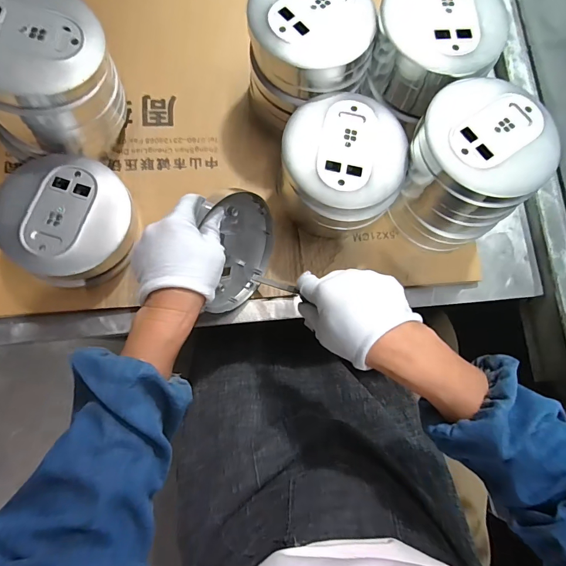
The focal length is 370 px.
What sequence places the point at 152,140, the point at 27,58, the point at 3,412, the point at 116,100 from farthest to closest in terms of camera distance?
the point at 3,412
the point at 152,140
the point at 116,100
the point at 27,58

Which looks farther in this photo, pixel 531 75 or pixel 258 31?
pixel 531 75

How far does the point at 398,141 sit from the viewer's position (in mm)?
394

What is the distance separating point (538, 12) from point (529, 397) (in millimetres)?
582

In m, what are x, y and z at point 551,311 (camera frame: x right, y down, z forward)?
(0.344, 0.037, 0.472)

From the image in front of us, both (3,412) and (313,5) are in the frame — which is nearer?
(313,5)

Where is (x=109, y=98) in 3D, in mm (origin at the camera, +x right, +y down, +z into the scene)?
(-186, -197, 408)

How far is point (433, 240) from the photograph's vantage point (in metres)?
0.46

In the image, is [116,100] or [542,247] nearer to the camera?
[116,100]

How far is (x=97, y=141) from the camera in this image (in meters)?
0.44

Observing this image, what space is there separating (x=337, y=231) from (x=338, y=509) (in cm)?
30.4

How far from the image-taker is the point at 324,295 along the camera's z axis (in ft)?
1.06

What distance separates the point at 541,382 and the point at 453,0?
1.540 ft

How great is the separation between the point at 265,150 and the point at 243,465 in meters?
0.38

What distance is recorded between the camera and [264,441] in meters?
0.43

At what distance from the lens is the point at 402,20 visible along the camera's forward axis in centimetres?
37.8

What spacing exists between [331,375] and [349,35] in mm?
418

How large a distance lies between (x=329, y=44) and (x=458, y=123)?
0.15 m

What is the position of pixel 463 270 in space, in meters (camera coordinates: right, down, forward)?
(0.231, -0.016, 0.474)

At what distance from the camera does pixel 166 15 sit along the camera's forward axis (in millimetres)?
555

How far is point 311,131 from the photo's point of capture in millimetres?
388

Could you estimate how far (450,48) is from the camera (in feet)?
1.21

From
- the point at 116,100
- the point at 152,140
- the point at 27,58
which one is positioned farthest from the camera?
the point at 152,140
